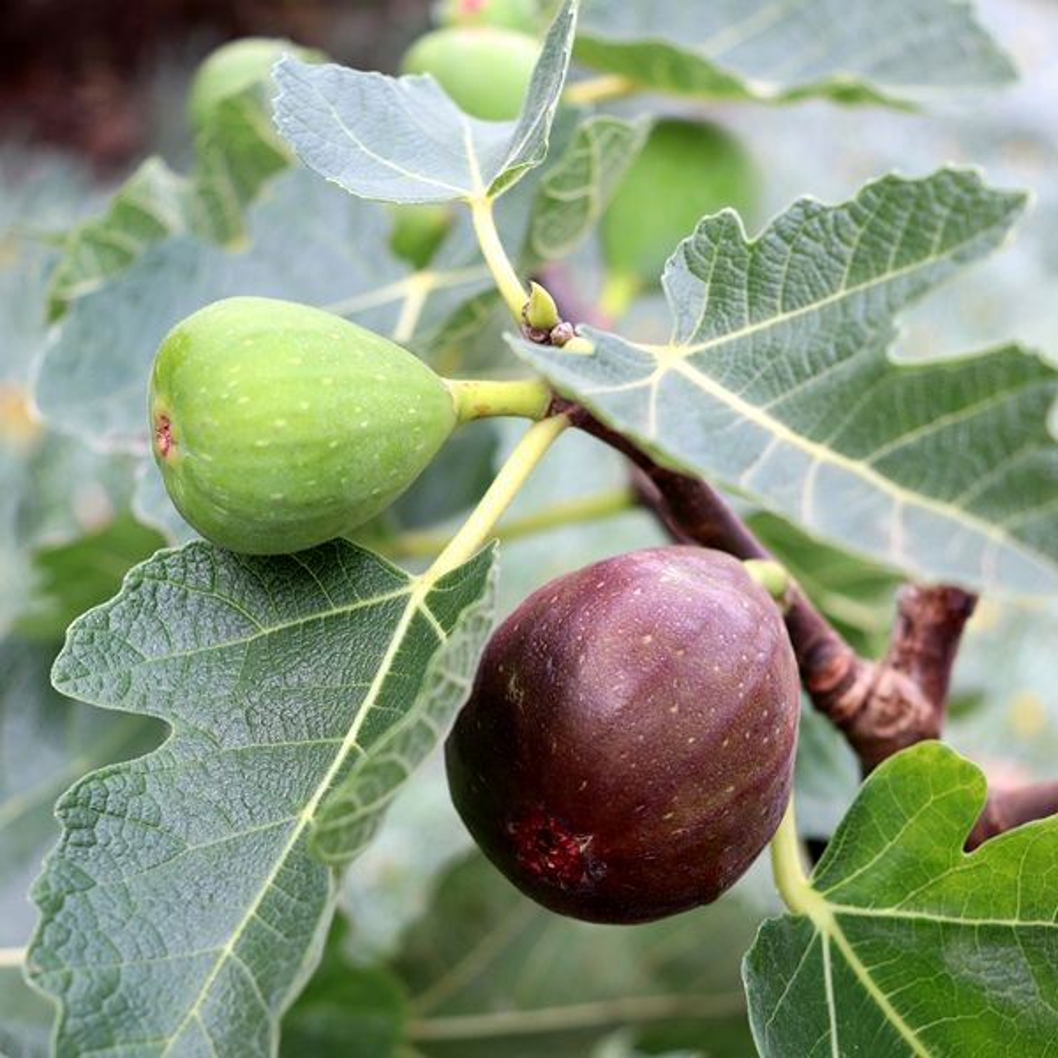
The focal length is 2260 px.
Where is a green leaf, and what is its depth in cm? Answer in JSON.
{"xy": [237, 782], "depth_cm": 27.9}
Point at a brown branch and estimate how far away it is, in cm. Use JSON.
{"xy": [820, 649], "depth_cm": 32.2}
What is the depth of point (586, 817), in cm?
27.1
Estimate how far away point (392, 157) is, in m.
0.31
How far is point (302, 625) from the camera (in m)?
0.29
